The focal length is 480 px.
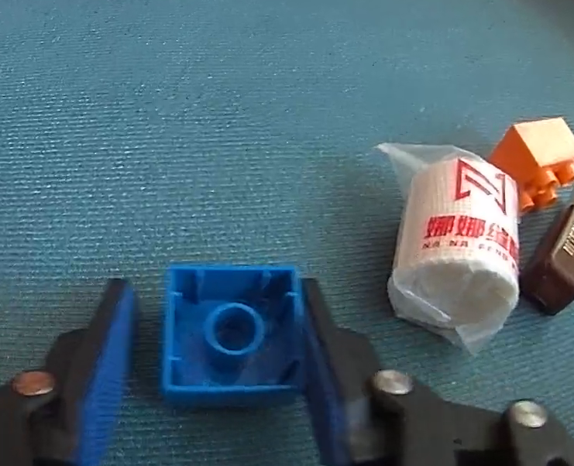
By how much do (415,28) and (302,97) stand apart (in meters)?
0.104

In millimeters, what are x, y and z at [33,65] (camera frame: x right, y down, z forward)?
(-108, -71, 174)

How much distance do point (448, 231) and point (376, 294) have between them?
34 millimetres

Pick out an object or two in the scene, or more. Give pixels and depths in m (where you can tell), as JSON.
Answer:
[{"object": "orange brick", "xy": [538, 157], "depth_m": 0.147}, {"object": "blue brick", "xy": [232, 339]}, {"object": "wrapped white bandage roll", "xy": [456, 245], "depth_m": 0.115}, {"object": "small brown bottle", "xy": [565, 262], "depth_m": 0.140}]

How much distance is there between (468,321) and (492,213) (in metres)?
0.029

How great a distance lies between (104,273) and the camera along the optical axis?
0.130m

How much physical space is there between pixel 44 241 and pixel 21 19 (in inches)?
5.43

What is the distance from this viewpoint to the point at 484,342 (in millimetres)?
127

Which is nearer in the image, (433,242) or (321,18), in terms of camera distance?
(433,242)

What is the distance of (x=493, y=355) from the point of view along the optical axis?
13.8cm

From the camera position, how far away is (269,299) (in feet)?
0.396

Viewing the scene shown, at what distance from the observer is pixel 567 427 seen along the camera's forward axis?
12.7 cm

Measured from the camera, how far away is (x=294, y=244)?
0.149 meters

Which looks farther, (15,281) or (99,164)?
(99,164)

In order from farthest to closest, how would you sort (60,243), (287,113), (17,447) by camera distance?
(287,113) → (60,243) → (17,447)

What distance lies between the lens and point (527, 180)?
0.152 meters

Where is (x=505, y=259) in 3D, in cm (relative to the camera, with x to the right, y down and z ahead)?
(5.7, 0.8, 11.5)

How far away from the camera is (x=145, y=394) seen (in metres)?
0.114
